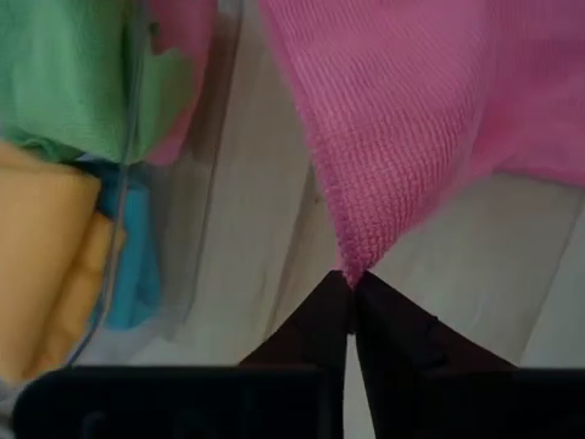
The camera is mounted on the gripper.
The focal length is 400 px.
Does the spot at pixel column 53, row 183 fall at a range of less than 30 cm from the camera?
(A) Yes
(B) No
(A)

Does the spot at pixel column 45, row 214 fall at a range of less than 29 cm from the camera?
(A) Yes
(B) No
(A)

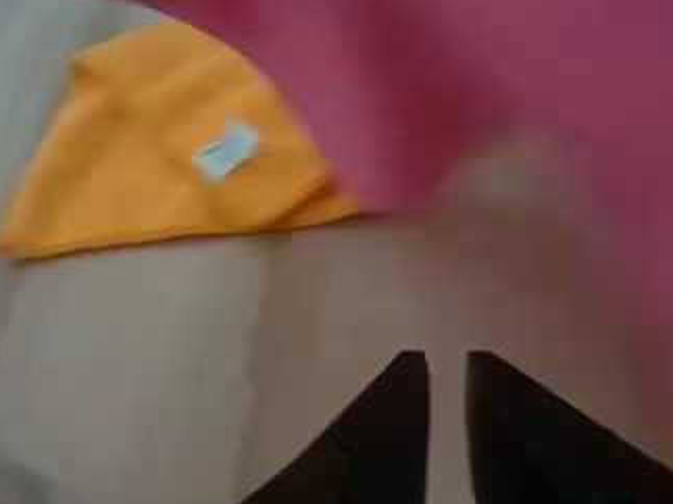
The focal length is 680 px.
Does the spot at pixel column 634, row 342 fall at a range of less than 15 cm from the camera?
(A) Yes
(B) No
(B)

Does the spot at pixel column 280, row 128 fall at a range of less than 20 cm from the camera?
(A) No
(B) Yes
(A)

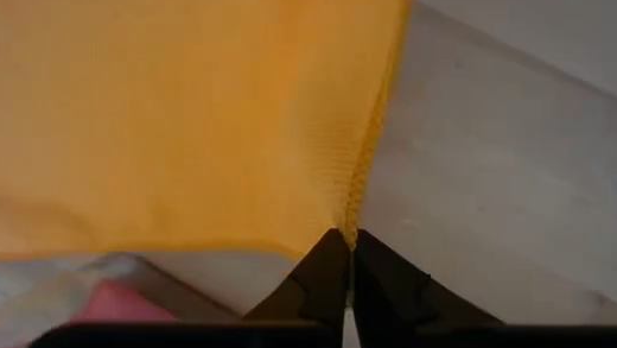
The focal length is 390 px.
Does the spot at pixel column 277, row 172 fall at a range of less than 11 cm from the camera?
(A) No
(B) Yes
(A)

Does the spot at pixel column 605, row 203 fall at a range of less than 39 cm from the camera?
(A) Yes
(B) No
(A)

